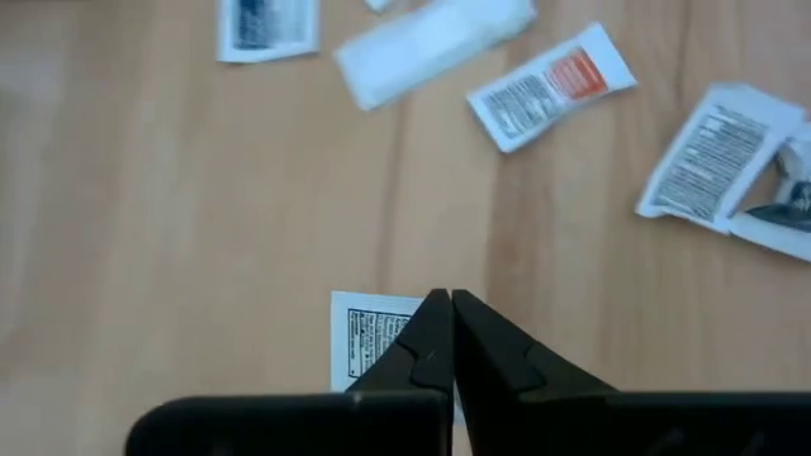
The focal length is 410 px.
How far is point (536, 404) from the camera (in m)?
0.053
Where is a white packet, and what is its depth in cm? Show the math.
Pixel: (575, 74)
Opposite edges: (485, 128), (618, 52)
Span in pixels = sqrt((618 - 485)^2 + (128 - 52)^2) = 153 px
Physical span: about 6.3 cm
Distance = focal length * physical span / span in pixels = 410 * 6.3 / 153 = 16.9 cm
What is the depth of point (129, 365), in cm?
19.4
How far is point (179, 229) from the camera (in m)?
0.197
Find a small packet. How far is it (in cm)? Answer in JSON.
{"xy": [269, 27], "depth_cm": 20.0}
